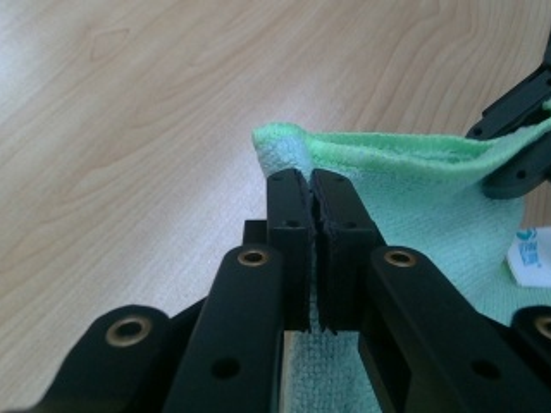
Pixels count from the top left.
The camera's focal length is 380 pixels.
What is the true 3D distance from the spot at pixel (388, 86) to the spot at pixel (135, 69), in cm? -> 15.1
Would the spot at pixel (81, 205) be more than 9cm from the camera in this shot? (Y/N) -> Y
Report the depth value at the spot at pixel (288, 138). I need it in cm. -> 12.2
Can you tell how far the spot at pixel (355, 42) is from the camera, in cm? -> 24.1
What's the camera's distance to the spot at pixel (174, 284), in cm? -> 16.9
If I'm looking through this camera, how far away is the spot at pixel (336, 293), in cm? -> 8.4
